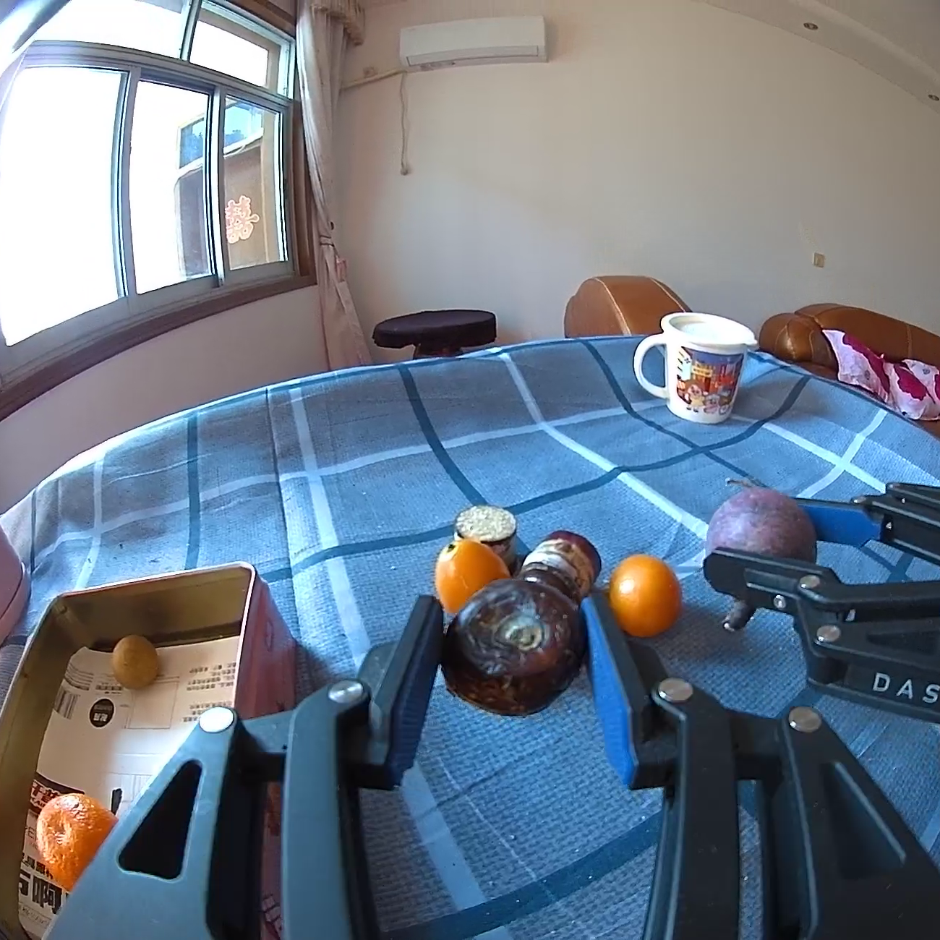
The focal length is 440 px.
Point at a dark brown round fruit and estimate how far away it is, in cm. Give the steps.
Position in the image: (516, 644)
Endpoints: (452, 620), (576, 673)
Apparent size = sqrt((576 - 452)**2 + (673 - 620)**2) = 135 px
Real size ~ 3.5 cm
Depth = focal length * real size / apparent size = 440 * 3.5 / 135 = 11.4 cm
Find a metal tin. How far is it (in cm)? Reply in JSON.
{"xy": [211, 601], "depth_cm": 17.5}
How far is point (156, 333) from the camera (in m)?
0.973
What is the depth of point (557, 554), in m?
0.201
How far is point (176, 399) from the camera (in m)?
1.108
